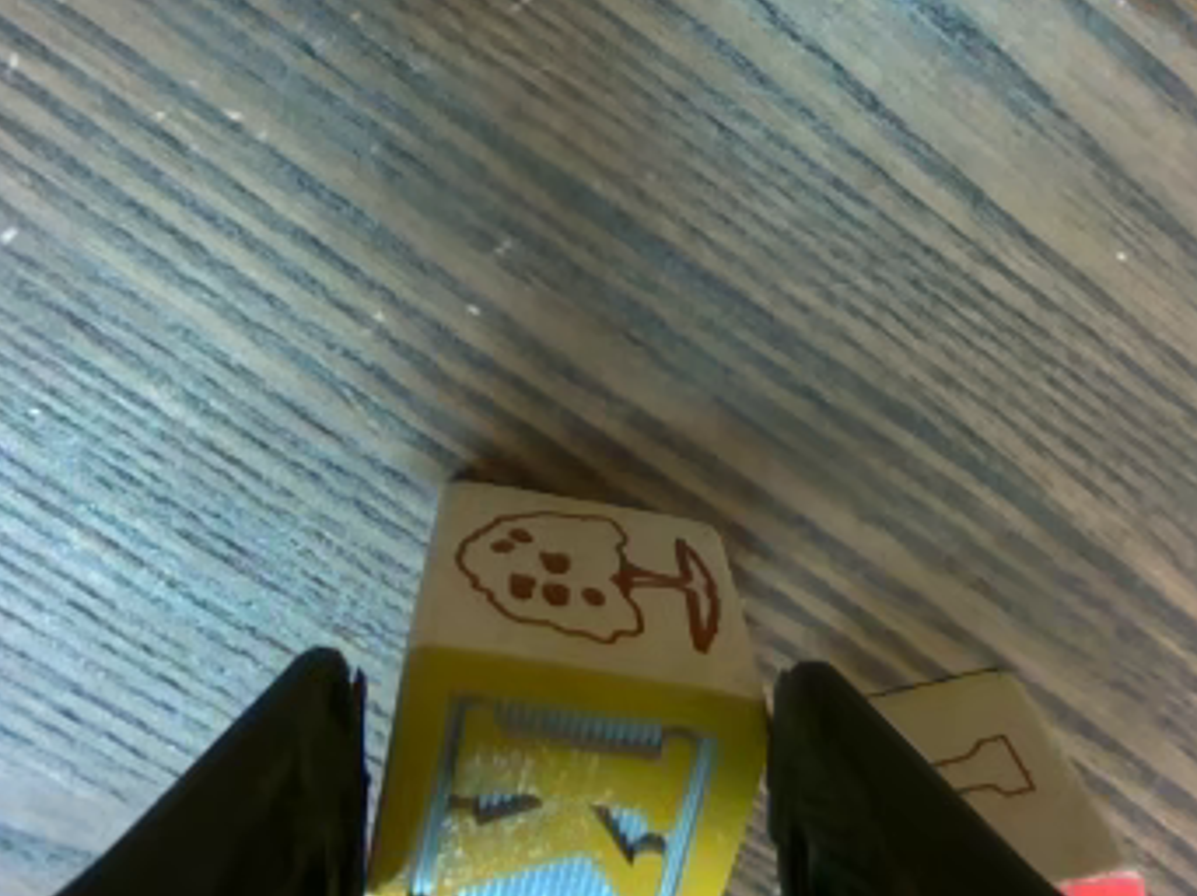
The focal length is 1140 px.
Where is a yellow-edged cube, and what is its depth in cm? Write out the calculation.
Location: (579, 743)
Opposite edges: (401, 703), (759, 764)
Apparent span = √((759 − 401)² + (764 − 703)²) = 363 px
Real span ≈ 3.0 cm
Distance = focal length × real span / apparent span = 1140 × 3.0 / 363 = 9.4 cm
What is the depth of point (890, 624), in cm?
12.6
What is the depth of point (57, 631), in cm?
12.2
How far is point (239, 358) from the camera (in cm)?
11.5
